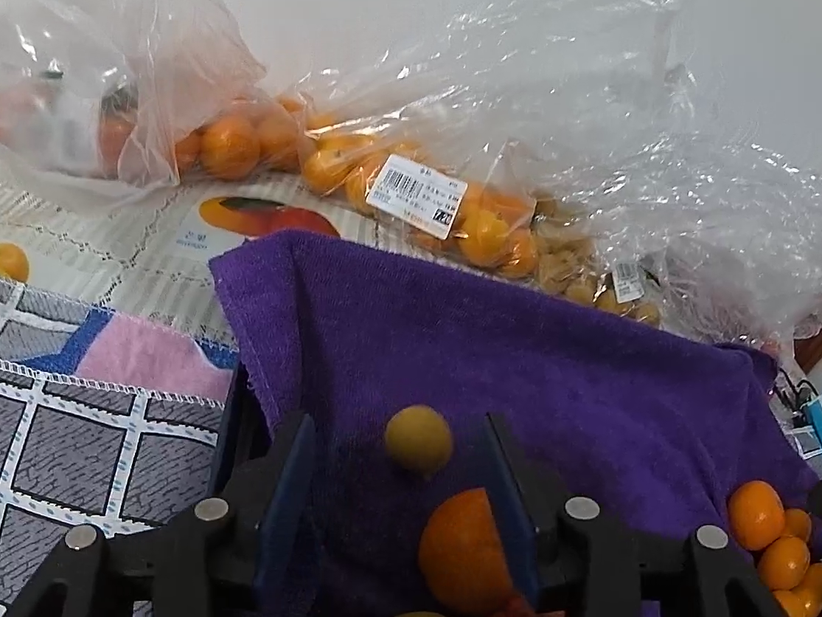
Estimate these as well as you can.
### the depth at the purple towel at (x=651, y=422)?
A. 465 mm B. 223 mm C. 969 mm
B. 223 mm

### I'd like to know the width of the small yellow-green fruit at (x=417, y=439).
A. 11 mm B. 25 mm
B. 25 mm

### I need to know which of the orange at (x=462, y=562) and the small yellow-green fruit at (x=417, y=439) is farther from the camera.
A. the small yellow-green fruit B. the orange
A. the small yellow-green fruit

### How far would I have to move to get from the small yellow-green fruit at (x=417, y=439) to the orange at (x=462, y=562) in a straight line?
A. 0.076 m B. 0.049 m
B. 0.049 m

